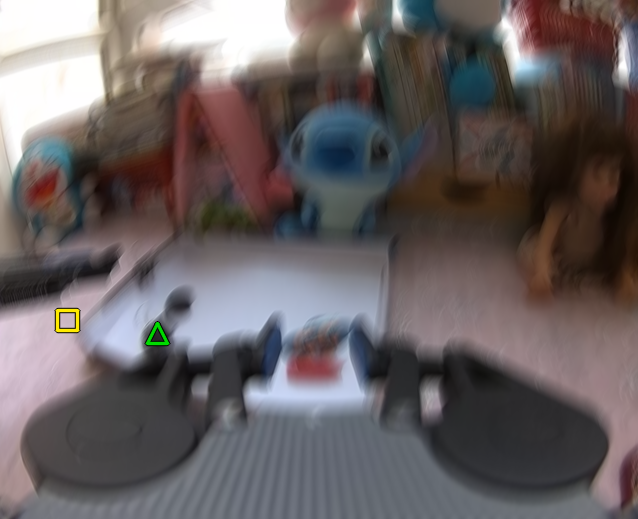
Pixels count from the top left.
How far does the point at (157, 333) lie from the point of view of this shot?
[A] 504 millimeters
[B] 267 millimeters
[B] 267 millimeters
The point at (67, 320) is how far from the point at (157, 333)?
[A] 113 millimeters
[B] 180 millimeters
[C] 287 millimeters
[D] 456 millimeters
[B] 180 millimeters
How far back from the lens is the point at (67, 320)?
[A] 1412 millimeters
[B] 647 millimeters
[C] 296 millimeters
[C] 296 millimeters
